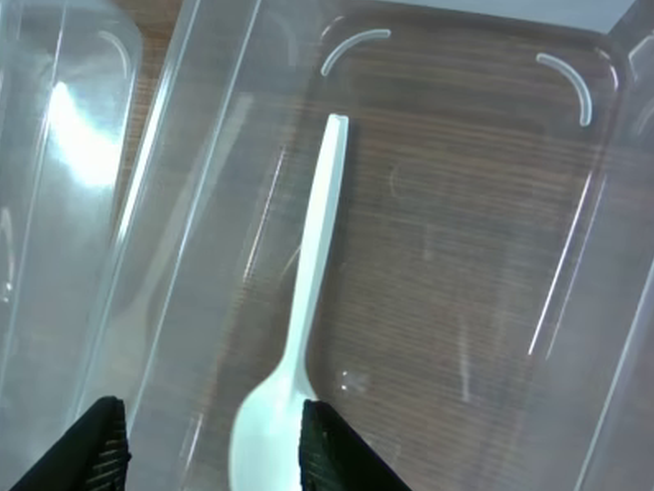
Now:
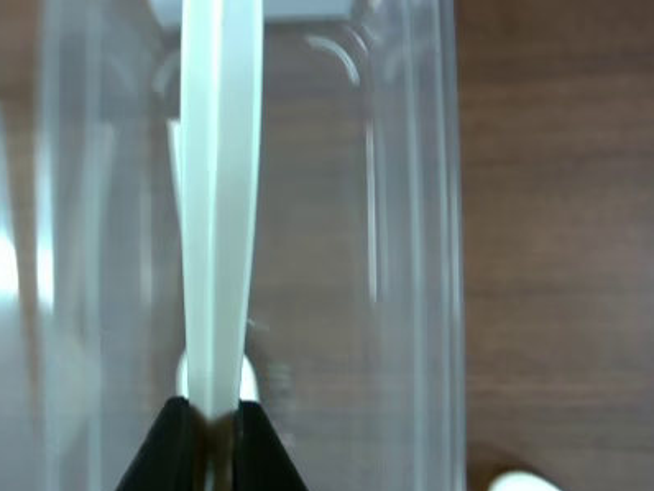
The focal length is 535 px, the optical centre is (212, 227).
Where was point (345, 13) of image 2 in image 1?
[606, 33]
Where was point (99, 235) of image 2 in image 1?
[202, 217]
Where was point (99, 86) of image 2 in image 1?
[254, 48]
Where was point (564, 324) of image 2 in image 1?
out of view
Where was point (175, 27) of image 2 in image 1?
[367, 0]
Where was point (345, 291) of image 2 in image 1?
[474, 385]
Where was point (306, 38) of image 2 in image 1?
[535, 53]
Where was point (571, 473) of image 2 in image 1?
out of view
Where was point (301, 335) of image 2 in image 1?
[398, 416]
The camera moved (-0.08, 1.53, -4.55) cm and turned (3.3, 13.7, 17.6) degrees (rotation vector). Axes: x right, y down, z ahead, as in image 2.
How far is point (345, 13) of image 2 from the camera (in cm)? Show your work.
Match in image 1: (606, 33)
Lens distortion: small
Corrected for the turn = (606, 33) rotated by (-3.3, -13.7, -17.6) degrees = (372, 10)
Parallax in x = 372 - 345 = 27 px
Pixels from centre = 372 - 212 = 160 px
Depth = (focal length · move right - pixels from centre · move ahead) / parallax = (535 · (-0.08) - 160 · (-4.55)) / 27 = (-42.8 - (-728)) / 27 = 685.2 / 27 = 25.4 cm
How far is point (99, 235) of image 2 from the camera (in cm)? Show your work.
Match in image 1: (202, 217)
Lens distortion: small
Corrected for the turn = (202, 217) rotated by (-3.3, -13.7, -17.6) degrees = (75, 271)
Parallax in y = 271 - 235 = 36 px
Pixels from centre = 271 - 227 = 44 px
Depth = (focal length · move down - pixels from centre · move ahead) / parallax = (535 · 1.53 - 44 · (-4.55)) / 36 = (818.55 - (-200.2)) / 36 = 1018.75 / 36 = 28.3 cm
